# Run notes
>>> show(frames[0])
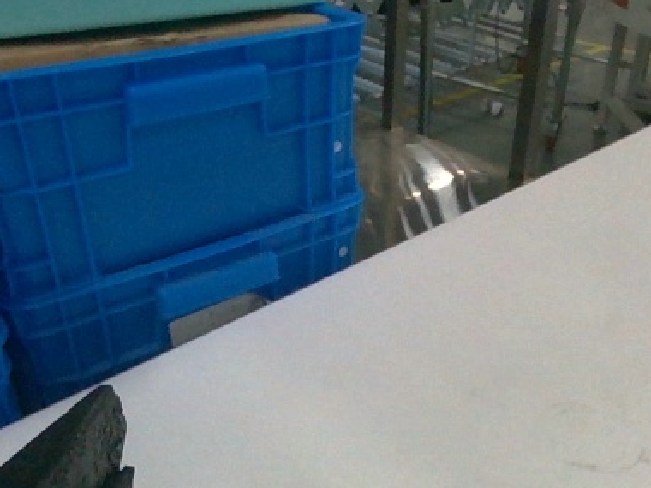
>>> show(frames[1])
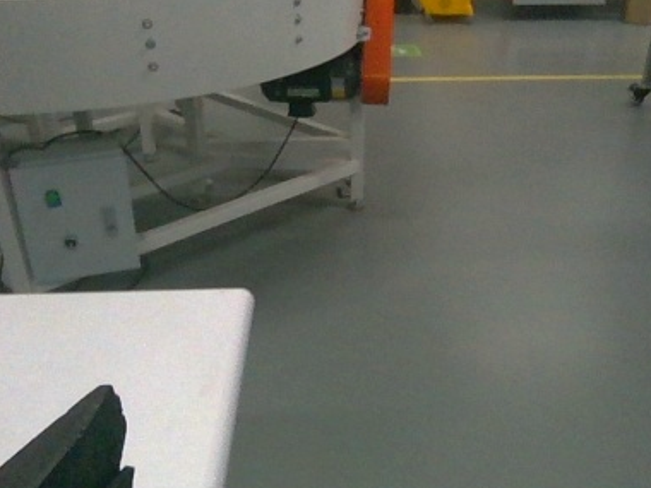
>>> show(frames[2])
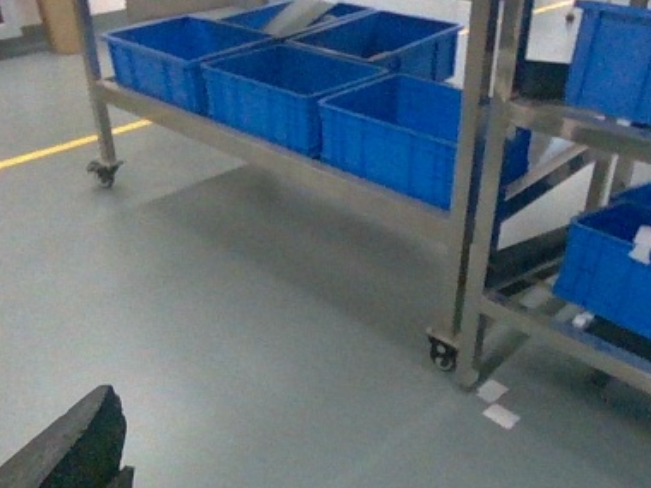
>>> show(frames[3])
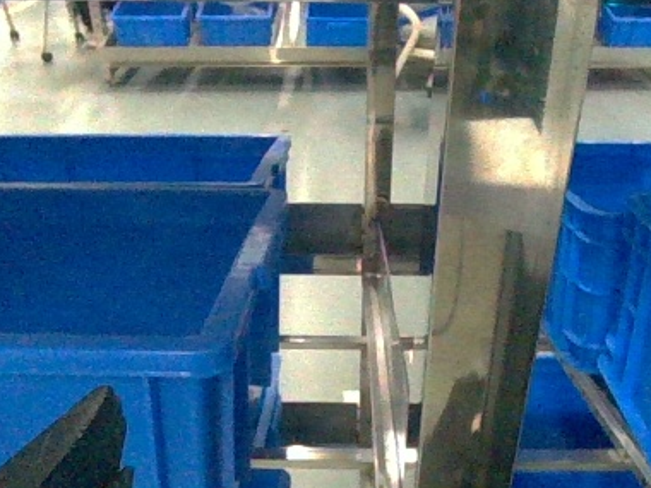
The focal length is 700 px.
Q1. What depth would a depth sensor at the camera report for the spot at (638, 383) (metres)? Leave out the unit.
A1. 0.537

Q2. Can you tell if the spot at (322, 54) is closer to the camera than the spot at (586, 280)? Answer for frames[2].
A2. no

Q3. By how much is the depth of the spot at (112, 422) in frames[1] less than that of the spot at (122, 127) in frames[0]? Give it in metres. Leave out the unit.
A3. 0.383

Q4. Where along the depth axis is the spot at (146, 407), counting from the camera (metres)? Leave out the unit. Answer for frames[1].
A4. 0.470

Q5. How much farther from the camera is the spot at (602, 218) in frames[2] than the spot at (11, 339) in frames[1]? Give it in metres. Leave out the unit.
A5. 0.909

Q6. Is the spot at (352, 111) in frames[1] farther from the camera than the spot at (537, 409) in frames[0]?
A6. yes

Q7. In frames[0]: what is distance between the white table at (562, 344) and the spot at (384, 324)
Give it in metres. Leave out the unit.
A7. 0.137

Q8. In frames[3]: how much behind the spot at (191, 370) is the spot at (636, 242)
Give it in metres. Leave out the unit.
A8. 0.210

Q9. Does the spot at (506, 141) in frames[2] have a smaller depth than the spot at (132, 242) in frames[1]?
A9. yes

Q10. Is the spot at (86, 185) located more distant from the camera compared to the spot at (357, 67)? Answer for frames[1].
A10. no

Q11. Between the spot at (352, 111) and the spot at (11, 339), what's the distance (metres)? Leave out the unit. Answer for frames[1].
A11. 1.834

